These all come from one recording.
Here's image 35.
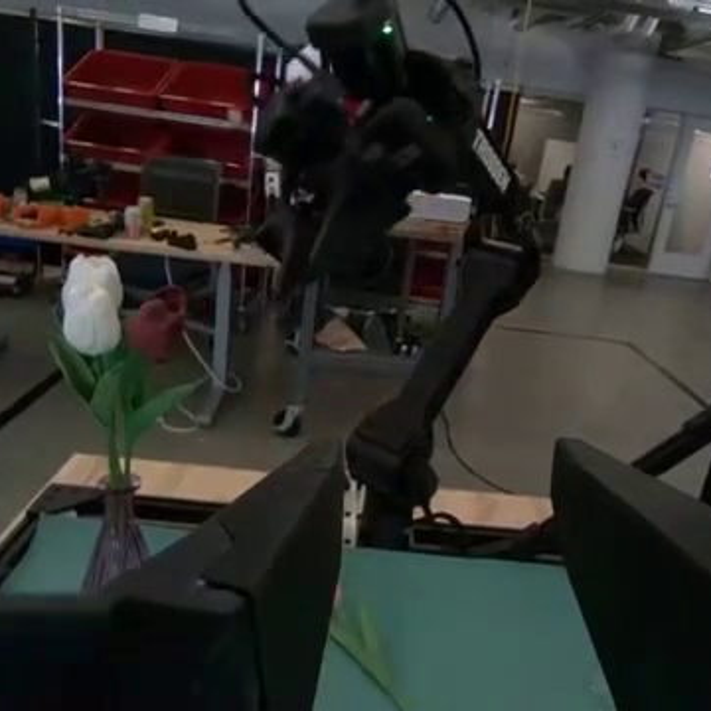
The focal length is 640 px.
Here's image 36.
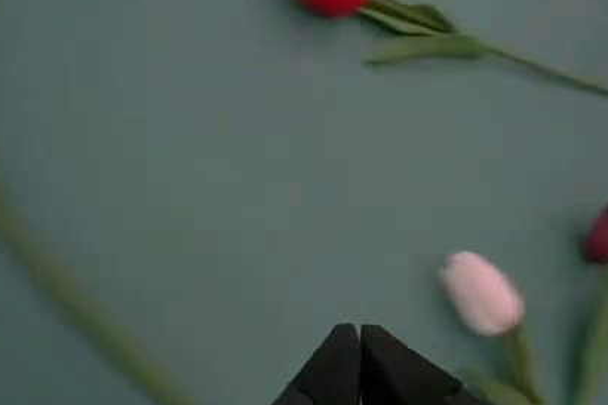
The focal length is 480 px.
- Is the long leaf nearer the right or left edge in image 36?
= right
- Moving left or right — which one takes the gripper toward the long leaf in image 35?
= left
